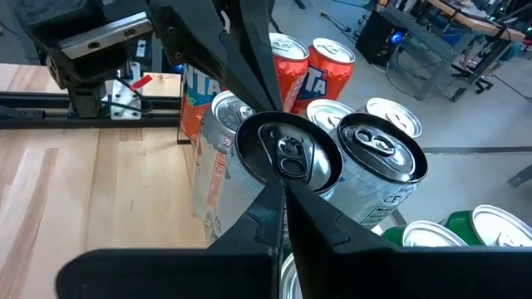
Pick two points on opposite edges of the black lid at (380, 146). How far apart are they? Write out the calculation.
Real size: about 5.2 cm
Endpoints: (340, 122), (425, 174)
Size in the image = sqrt((425 - 340)^2 + (174 - 122)^2) = 100 px
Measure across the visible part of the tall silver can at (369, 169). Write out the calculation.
Real size: about 4.6 cm
Endpoints: (336, 144), (406, 197)
Size in the image = sqrt((406 - 336)^2 + (197 - 144)^2) = 88 px
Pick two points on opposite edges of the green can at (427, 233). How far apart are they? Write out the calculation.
Real size: about 4.0 cm
Endpoints: (384, 233), (453, 233)
Size in the image = 453 - 384 = 69 px
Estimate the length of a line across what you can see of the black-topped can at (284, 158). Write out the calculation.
Real size: about 6.0 cm
Endpoints: (222, 180), (334, 142)
Size in the image = sqrt((334 - 222)^2 + (180 - 142)^2) = 118 px
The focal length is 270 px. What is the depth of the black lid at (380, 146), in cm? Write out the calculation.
Depth = focal length * real size / size in the image = 270 * 5.2 / 100 = 14.0 cm
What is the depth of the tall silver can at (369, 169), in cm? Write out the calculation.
Depth = focal length * real size / size in the image = 270 * 4.6 / 88 = 14.1 cm
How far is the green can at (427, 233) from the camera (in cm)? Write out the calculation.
Depth = focal length * real size / size in the image = 270 * 4.0 / 69 = 15.7 cm
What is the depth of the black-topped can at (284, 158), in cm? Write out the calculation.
Depth = focal length * real size / size in the image = 270 * 6.0 / 118 = 13.7 cm
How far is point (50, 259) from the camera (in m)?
0.327
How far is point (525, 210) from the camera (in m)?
1.999
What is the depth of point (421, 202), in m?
1.801
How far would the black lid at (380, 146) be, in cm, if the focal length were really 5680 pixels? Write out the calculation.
Depth = focal length * real size / size in the image = 5680 * 5.2 / 100 = 295.4 cm
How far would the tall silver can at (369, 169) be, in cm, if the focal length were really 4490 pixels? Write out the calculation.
Depth = focal length * real size / size in the image = 4490 * 4.6 / 88 = 234.7 cm
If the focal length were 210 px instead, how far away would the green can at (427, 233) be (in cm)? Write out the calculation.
Depth = focal length * real size / size in the image = 210 * 4.0 / 69 = 12.2 cm
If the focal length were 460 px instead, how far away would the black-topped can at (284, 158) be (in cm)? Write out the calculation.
Depth = focal length * real size / size in the image = 460 * 6.0 / 118 = 23.4 cm
